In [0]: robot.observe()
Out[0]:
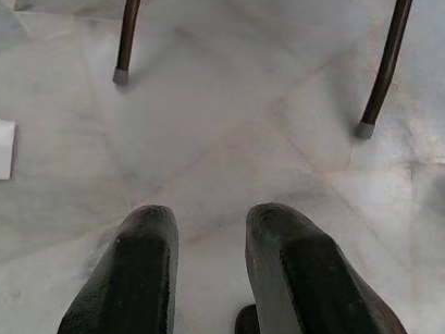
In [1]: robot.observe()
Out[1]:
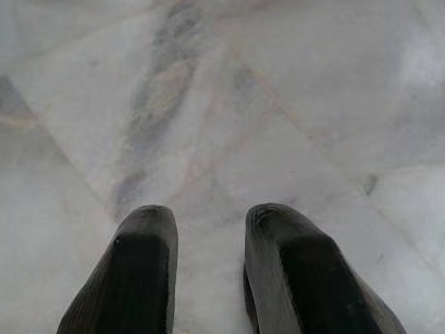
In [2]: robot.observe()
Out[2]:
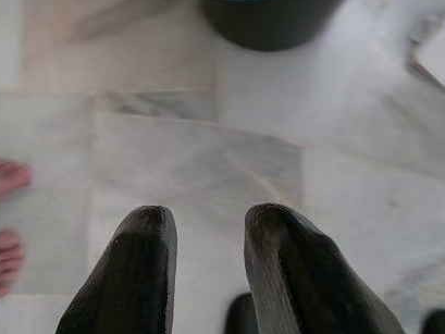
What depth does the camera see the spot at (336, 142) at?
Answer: about 70.2 centimeters
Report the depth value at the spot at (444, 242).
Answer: about 67.8 centimeters
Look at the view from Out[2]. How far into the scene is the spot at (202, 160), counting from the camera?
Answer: about 69.3 centimeters
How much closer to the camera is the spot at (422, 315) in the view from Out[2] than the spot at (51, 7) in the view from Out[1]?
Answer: 12.6 centimeters
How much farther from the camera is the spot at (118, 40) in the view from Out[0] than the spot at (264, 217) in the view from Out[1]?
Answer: 70.4 centimeters
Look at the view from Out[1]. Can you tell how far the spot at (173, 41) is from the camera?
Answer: about 75.3 centimeters
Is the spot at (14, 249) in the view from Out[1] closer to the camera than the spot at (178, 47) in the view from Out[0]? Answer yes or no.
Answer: yes
